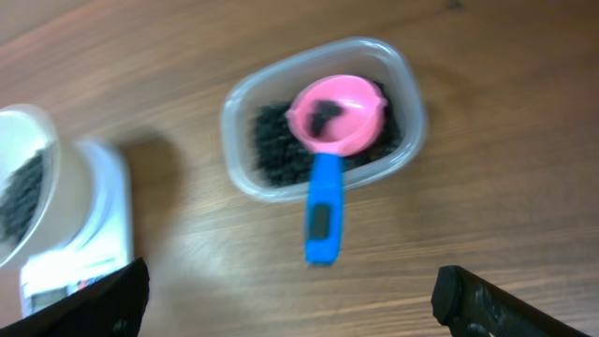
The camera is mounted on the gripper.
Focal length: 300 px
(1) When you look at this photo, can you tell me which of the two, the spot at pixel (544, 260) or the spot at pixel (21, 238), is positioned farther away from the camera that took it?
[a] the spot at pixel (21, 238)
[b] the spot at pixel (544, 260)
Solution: [a] the spot at pixel (21, 238)
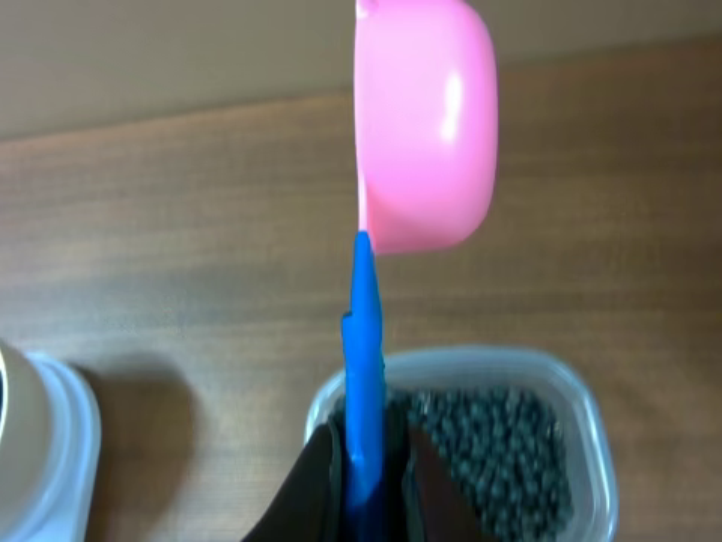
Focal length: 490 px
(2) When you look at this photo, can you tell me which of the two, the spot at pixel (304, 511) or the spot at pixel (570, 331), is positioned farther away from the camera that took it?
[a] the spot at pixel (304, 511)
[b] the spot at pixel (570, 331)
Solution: [b] the spot at pixel (570, 331)
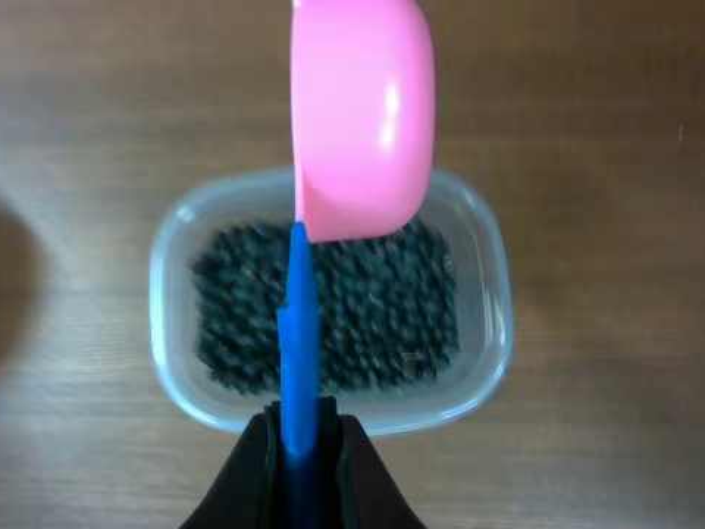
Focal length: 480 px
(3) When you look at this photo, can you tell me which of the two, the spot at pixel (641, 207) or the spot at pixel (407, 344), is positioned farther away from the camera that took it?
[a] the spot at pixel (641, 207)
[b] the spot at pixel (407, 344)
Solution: [a] the spot at pixel (641, 207)
